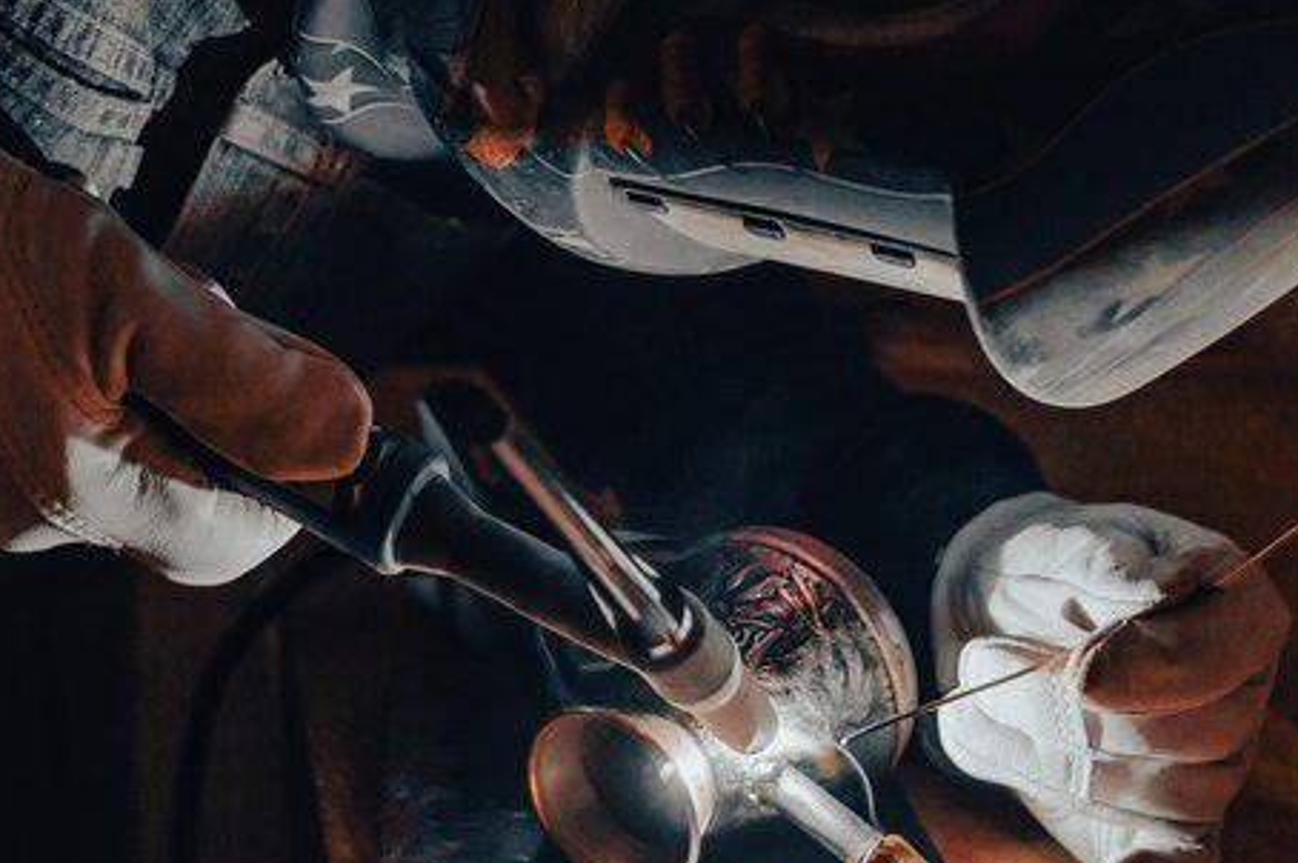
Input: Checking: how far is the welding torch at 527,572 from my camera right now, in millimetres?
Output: 454 mm
